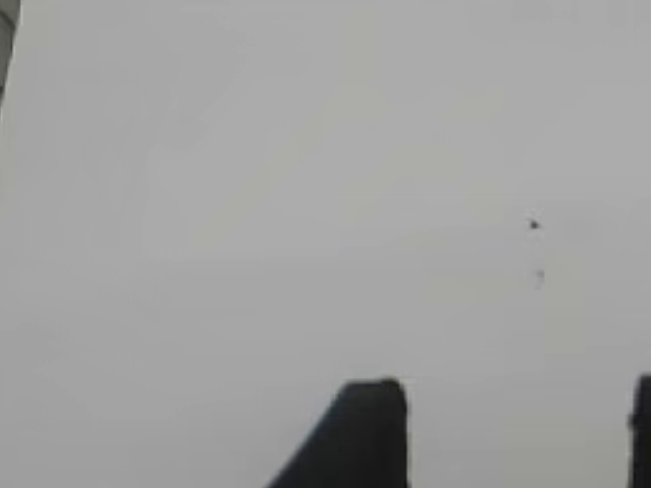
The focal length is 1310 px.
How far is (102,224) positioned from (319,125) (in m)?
0.092

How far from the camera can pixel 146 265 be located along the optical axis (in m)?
0.500

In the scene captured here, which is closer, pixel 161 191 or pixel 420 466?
pixel 420 466

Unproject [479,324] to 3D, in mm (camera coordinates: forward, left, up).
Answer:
(427, -50, -26)

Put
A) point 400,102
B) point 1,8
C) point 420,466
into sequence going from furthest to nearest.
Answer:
point 1,8 → point 400,102 → point 420,466

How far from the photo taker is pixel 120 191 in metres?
0.528

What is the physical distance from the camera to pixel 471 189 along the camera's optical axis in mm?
456

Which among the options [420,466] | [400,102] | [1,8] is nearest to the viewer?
[420,466]

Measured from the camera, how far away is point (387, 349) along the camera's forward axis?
43.7 cm

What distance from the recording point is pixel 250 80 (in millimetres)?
531

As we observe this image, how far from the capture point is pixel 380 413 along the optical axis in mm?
111

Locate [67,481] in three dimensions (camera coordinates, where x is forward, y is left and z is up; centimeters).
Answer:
(46.3, 8.5, -7.9)

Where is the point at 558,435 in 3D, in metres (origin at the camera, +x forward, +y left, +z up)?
(0.396, -0.070, -0.059)

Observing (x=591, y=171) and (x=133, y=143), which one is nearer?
(x=591, y=171)

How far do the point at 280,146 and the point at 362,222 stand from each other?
0.055 m

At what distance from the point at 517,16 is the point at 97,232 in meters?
0.180

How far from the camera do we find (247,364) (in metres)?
0.457

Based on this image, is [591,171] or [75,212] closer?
[591,171]

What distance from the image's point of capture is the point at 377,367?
435 millimetres

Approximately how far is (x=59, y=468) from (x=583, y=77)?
22.5 centimetres

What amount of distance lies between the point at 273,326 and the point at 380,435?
0.355m

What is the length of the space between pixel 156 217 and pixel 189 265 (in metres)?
0.031

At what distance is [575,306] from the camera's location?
41.5 centimetres
